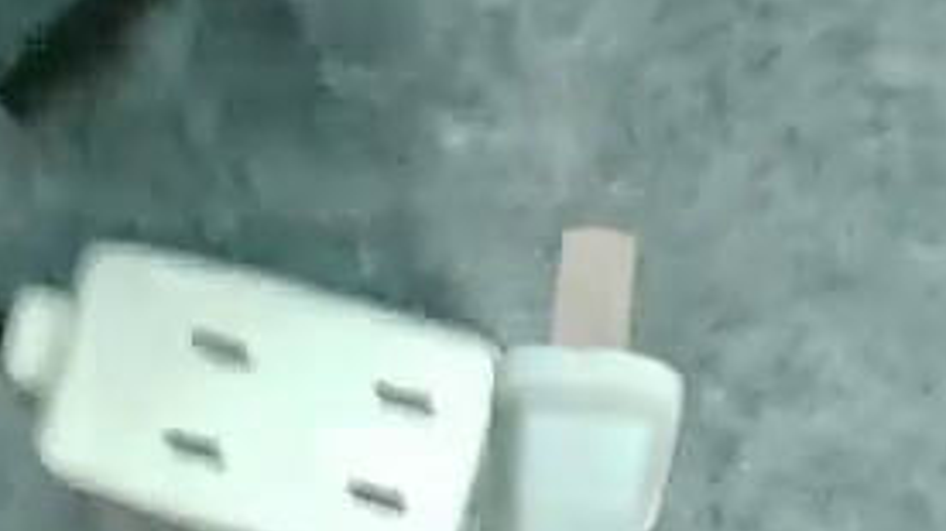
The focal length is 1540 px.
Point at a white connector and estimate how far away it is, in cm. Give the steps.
Position in the image: (251, 409)
Edge pixels: (206, 530), (276, 279)
Size in the image = √((276 − 206)² + (530 − 279)²) = 261 px
True size ≈ 2.9 cm
Distance from the camera = focal length × true size ÷ size in the image = 1540 × 2.9 ÷ 261 = 17.1 cm
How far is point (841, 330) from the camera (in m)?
0.193
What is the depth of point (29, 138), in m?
0.187
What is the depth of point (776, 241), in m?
0.191
